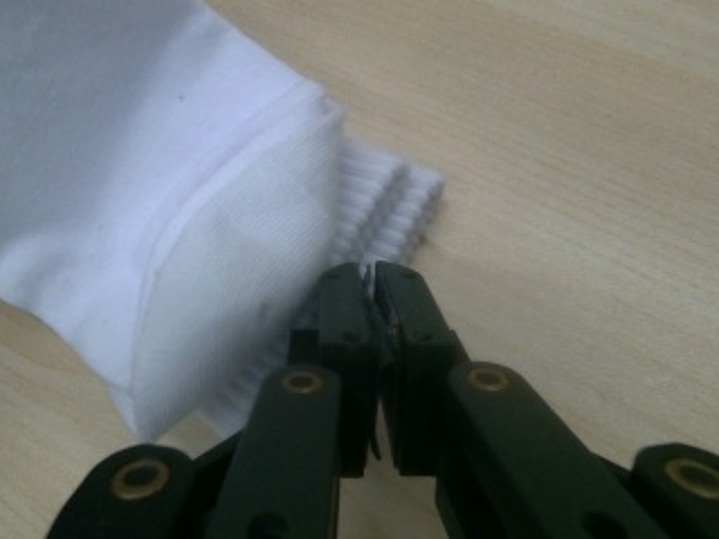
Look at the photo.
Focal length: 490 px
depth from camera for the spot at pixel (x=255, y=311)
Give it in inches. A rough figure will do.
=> 3 in
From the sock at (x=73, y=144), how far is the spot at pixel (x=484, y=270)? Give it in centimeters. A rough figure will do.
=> 10 cm
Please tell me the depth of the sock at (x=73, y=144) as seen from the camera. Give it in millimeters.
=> 113 mm
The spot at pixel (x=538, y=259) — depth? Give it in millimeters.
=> 116 mm
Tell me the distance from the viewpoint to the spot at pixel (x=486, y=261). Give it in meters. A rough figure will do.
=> 0.12 m
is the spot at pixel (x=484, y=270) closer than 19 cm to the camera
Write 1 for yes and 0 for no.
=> 1
